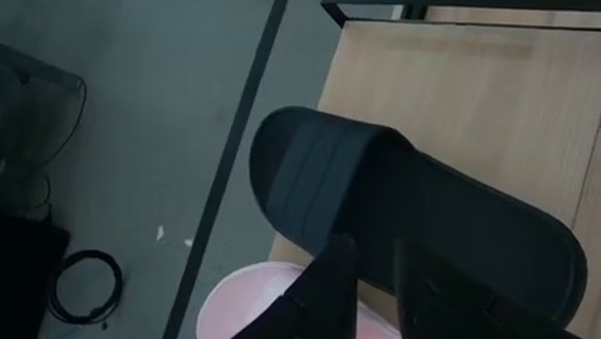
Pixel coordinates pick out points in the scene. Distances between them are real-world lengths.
How distant is pixel [46, 206] from pixel [187, 296]?
=> 106 cm
how far is pixel [529, 306] from pixel [489, 104] in real life
=> 13 cm
Looking at this photo, what's the depth of pixel [86, 234]?
=> 209 cm
